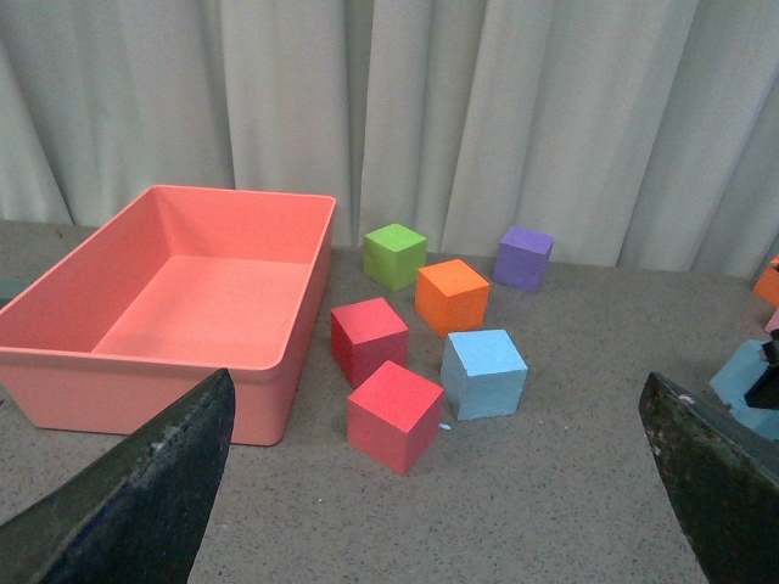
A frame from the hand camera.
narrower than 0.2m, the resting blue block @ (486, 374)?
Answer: Yes
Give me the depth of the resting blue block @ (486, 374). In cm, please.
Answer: Somewhere near 42.9cm.
